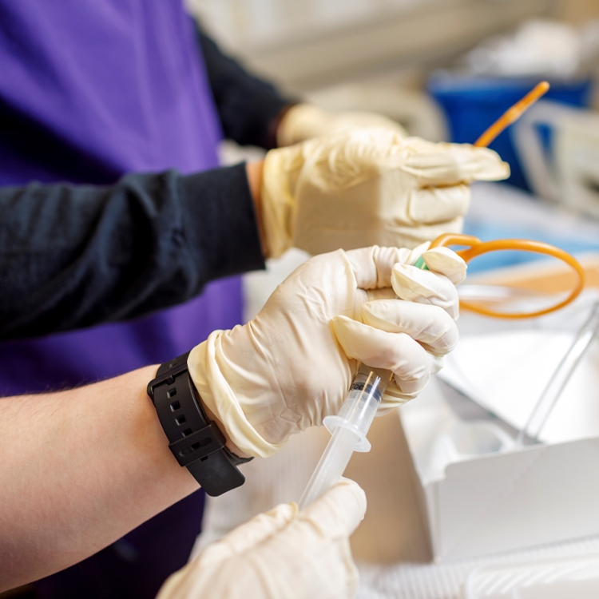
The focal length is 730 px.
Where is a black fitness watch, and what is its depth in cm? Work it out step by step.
Location: (192, 430)
Edge pixels: (160, 366), (226, 490)
Apparent size = sqrt((226 - 160)^2 + (490 - 366)^2) = 140 px
Real size: about 6.6 cm
Distance from the camera = focal length * real size / apparent size = 730 * 6.6 / 140 = 34.4 cm
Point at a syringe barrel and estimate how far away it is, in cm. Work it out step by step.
Location: (347, 430)
Edge pixels: (303, 507), (379, 370)
Apparent size = sqrt((379 - 303)^2 + (507 - 370)^2) = 157 px
Real size: about 7.1 cm
Distance from the camera = focal length * real size / apparent size = 730 * 7.1 / 157 = 33.0 cm
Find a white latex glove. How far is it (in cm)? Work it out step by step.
Location: (329, 343)
Edge pixels: (207, 405), (463, 271)
Apparent size = sqrt((463 - 207)^2 + (405 - 271)^2) = 289 px
Real size: about 13.6 cm
Distance from the camera = focal length * real size / apparent size = 730 * 13.6 / 289 = 34.4 cm
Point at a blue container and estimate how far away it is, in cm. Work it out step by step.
Location: (492, 103)
Edge pixels: (442, 108), (589, 105)
Apparent size = sqrt((589 - 442)^2 + (108 - 105)^2) = 147 px
Real size: about 18.8 cm
Distance from the camera = focal length * real size / apparent size = 730 * 18.8 / 147 = 93.4 cm
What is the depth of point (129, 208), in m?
0.441
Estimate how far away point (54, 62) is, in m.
0.494
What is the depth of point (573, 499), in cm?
37.1
